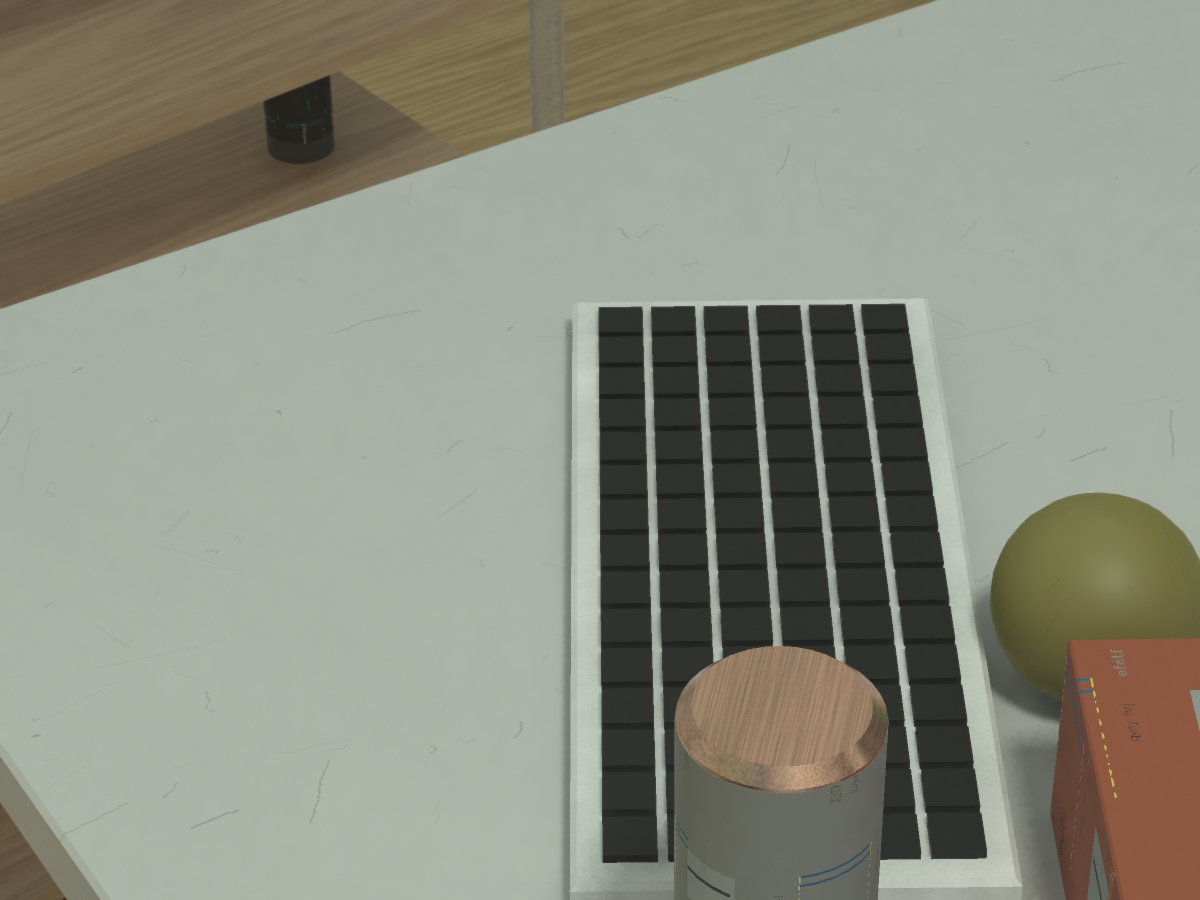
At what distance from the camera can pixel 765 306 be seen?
111.5 centimetres

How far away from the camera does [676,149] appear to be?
123.6 centimetres

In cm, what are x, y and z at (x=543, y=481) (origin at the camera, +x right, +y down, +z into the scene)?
(-1.9, 1.1, 106.1)

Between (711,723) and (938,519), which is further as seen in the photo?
(938,519)

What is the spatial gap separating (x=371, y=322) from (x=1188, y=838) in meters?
0.429

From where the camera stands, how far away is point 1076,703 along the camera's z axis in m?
0.871

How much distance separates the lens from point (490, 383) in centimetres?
110.8

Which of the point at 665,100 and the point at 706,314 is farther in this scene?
the point at 665,100

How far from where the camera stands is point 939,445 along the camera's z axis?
3.450 ft

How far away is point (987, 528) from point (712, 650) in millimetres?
127

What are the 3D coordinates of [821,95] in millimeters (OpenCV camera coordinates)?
(91, -146, 1269)

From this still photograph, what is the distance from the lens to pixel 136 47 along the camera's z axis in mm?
1732

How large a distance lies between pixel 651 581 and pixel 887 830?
13.7 centimetres

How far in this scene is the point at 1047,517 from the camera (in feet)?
3.092

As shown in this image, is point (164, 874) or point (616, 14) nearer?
point (164, 874)

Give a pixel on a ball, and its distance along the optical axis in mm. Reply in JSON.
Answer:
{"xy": [1091, 582], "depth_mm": 922}

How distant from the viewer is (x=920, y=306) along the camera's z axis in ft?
3.672

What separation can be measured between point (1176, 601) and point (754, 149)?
0.367 meters
